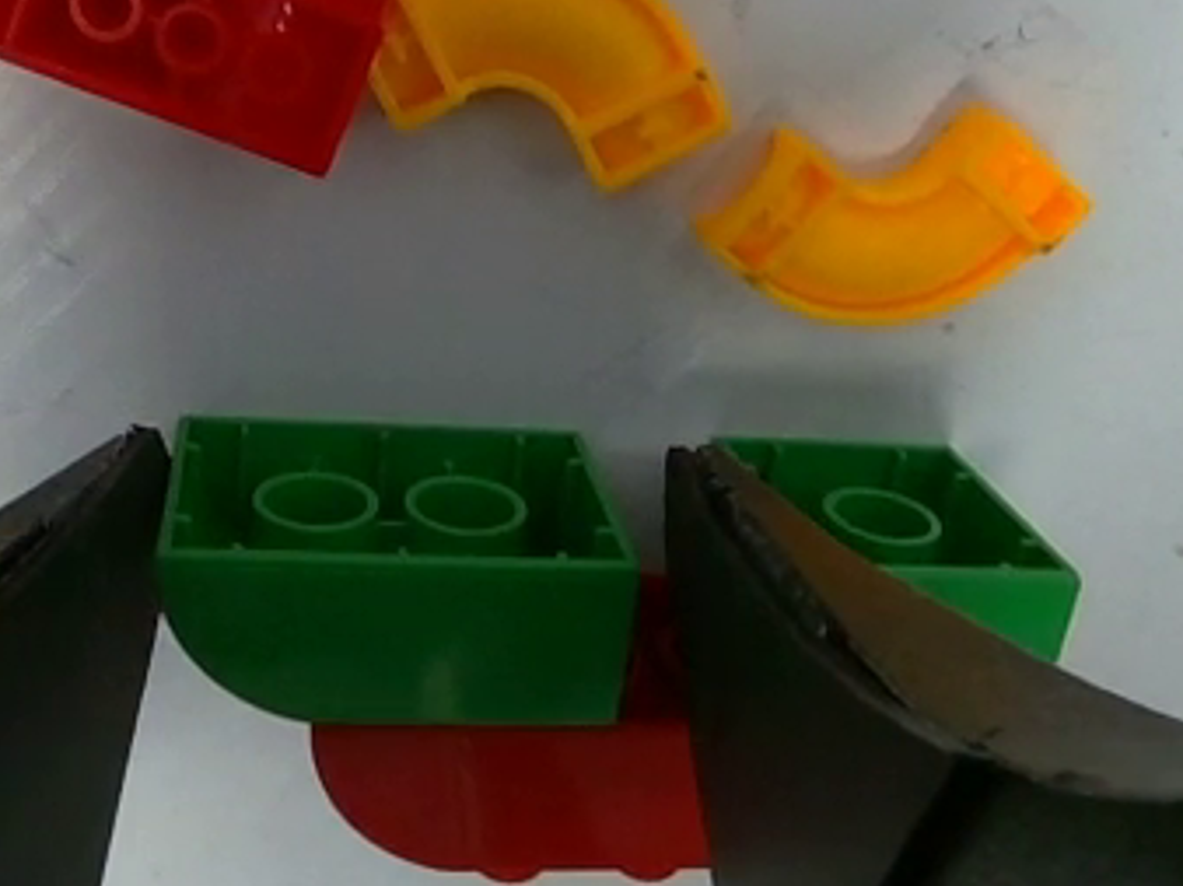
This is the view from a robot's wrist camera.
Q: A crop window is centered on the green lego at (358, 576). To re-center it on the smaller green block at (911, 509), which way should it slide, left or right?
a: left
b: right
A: b
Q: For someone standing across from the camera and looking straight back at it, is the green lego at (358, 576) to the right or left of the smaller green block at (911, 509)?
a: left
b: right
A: b
